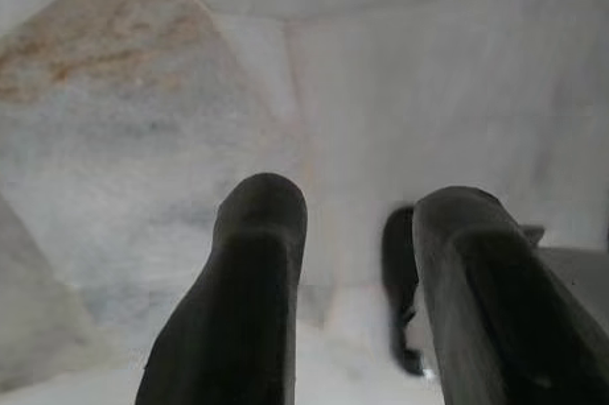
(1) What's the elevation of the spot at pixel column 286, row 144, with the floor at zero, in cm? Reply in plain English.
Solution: It's 0.0 centimetres up.
